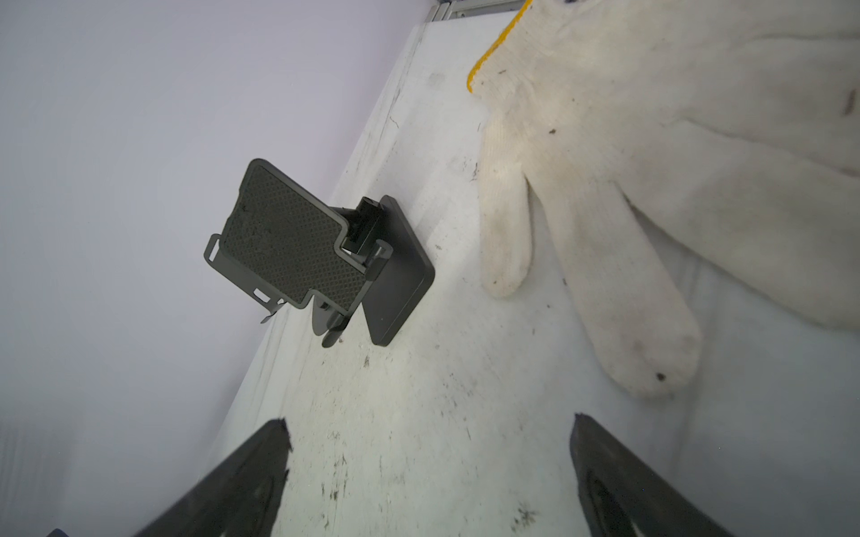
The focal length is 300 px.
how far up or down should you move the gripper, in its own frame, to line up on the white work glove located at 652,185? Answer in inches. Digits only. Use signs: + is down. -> -2.4
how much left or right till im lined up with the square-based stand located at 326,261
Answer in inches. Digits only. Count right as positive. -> -2.3
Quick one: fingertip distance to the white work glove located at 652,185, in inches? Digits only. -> 4.4
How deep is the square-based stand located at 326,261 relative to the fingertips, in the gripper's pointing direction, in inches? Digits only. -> 4.2
